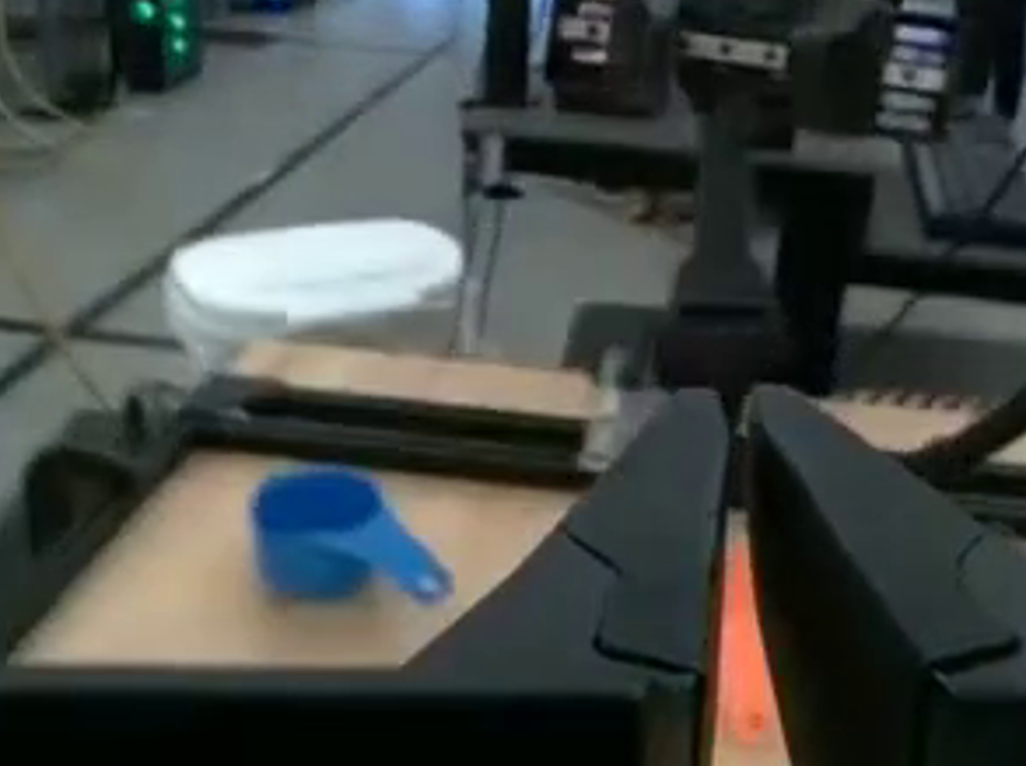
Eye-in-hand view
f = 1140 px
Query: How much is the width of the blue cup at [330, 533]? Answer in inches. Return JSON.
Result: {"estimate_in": 3.7}
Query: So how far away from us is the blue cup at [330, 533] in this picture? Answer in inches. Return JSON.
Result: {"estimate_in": 25.7}
